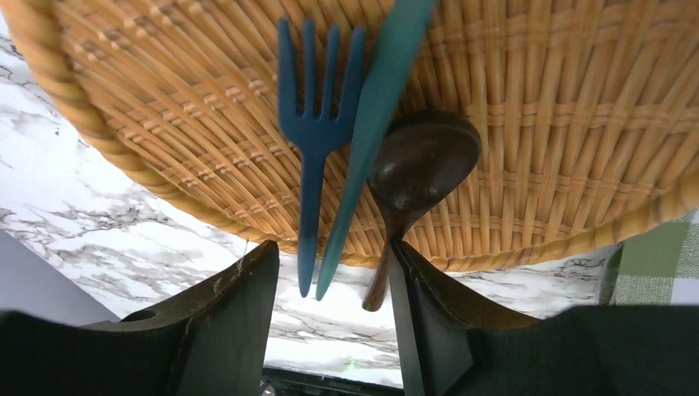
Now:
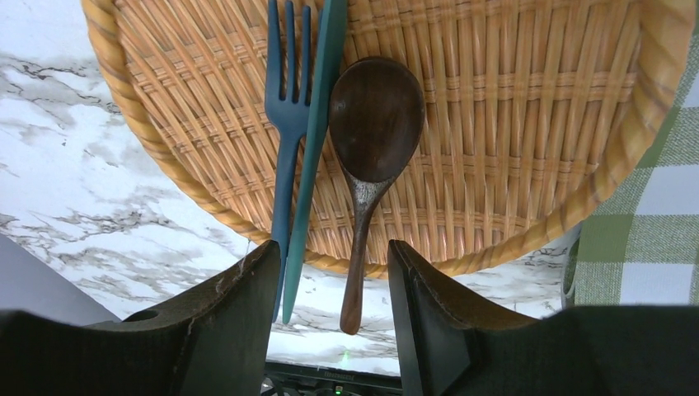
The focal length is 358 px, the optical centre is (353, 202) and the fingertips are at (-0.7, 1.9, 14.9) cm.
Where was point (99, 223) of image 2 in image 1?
[96, 219]
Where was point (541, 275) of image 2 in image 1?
[572, 288]
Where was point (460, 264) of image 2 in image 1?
[497, 260]
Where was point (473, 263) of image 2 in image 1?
[511, 259]
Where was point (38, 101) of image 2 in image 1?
[28, 86]
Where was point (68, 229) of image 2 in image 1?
[65, 225]
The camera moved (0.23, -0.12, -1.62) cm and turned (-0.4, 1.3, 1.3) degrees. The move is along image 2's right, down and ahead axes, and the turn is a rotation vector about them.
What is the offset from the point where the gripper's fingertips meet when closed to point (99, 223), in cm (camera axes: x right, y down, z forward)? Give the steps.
Match in image 1: (96, 219)
Lens distortion: small
Without the rotation = (96, 219) rotated by (0.4, -1.3, -1.3) degrees = (84, 223)
Disparity in x = 84 - 99 = -15 px
Pixels from centre = 84 - 353 = -269 px
Depth = (focal length · move right - pixels from centre · move ahead) / disparity = (358 · 0.23 - (-269) · (-1.62)) / (-15) = (82.34 - 435.78) / (-15) = -353.44 / (-15) = 23.6 cm
Right of the camera ≈ -16.9 cm
Down from the camera ≈ 1.4 cm
Offset = (right, down, depth) - fingertips = (-16.9, 1.4, 23.6) - (-0.7, 1.9, 14.9) = (-16.2, -0.5, 8.7) cm
Is that point where the fingertips would close? no
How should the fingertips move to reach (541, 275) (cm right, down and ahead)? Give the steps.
Match in image 1: (572, 288)
Lens distortion: small
Without the rotation = (572, 288) rotated by (0.4, -1.3, -1.3) degrees = (562, 279)
Disparity in x = 562 - 541 = 21 px
Pixels from centre = 562 - 353 = 209 px
Depth = (focal length · move right - pixels from centre · move ahead) / disparity = (358 · 0.23 - 209 · (-1.62)) / 21 = (82.34 - (-338.58)) / 21 = 420.92 / 21 = 20.0 cm
Right of the camera = (x - centre x) · depth / focal length = (541 - 353) · 20.0 / 358 = 10.5 cm
Down from the camera = (y - centre y) · depth / focal length = (275 - 202) · 20.0 / 358 = 4.1 cm
Offset = (right, down, depth) - fingertips = (10.5, 4.1, 20.0) - (-0.7, 1.9, 14.9) = (11.2, 2.2, 5.1) cm
Is that point where the fingertips would close? no
